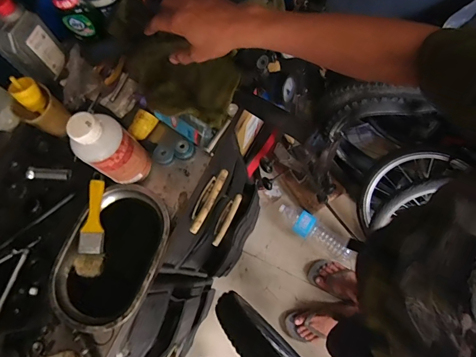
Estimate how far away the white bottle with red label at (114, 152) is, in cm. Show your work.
Edge pixels: (67, 121), (149, 172)
Actual span ≈ 14.9 cm
Apparent span = sqrt((149 - 67)^2 + (172 - 121)^2) = 97 px
Focal length ≈ 360 px
Distance from the camera = focal length * actual span / apparent span = 360 * 14.9 / 97 = 55.3 cm
